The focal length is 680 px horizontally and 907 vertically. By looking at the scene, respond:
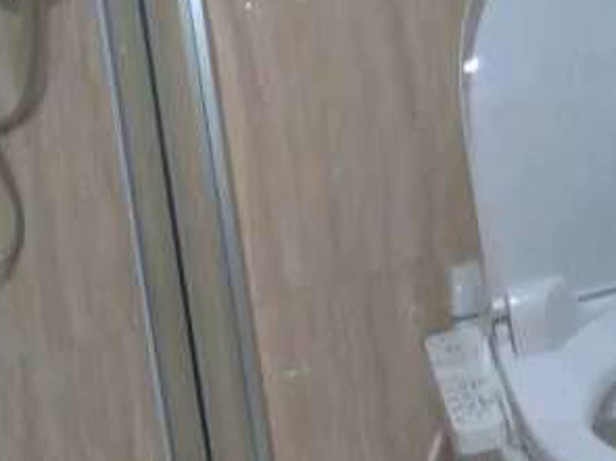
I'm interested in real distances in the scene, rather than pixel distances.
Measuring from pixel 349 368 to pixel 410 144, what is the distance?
1.145ft

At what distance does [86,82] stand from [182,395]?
24.42 inches

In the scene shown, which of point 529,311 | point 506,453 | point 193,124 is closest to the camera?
point 506,453

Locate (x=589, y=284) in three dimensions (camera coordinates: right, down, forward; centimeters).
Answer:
(42.3, 6.1, 104.1)

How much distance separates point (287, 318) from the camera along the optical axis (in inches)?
53.21

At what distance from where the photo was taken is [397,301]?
1344 mm

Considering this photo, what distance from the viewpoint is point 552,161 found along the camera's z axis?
105.4cm

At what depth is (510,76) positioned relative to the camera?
1.071 m

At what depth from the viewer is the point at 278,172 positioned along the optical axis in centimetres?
134.8

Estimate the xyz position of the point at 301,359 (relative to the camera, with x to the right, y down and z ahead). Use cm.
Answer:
(-1.5, 19.2, 135.2)

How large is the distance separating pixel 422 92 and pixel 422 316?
32.6 centimetres

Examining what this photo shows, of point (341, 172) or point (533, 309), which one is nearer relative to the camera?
point (533, 309)

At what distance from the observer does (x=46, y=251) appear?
135.1 cm

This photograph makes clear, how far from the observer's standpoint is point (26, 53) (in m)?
1.348

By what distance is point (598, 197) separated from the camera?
105.0 centimetres

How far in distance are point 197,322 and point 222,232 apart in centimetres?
37.7

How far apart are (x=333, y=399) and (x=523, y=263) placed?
18.52 inches

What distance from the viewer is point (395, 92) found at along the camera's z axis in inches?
52.83

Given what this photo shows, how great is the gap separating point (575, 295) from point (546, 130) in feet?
0.633

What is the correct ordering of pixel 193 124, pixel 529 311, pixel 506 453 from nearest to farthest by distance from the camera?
1. pixel 506 453
2. pixel 529 311
3. pixel 193 124

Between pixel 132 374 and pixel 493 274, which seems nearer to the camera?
pixel 493 274

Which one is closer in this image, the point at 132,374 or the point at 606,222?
the point at 606,222

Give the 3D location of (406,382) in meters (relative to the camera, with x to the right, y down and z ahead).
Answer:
(0.190, 0.224, 1.346)
